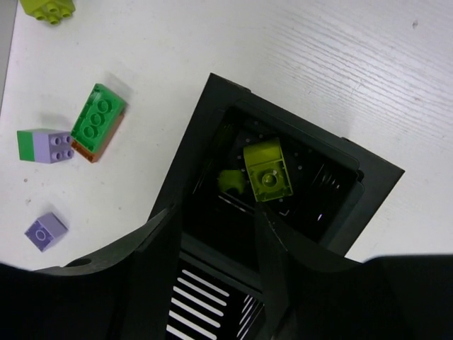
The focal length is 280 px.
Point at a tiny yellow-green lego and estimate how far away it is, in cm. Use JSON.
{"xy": [51, 10], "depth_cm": 26.0}
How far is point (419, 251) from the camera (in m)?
0.264
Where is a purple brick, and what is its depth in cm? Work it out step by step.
Position in the image: (47, 229)
Edge pixels: (35, 221), (56, 241)
Apparent span = sqrt((56 - 35)^2 + (241 - 221)^2) = 29 px
True span: about 3.3 cm
Depth = focal length * true span / apparent span = 280 * 3.3 / 29 = 31.9 cm
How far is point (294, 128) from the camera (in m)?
0.138
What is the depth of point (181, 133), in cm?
28.5
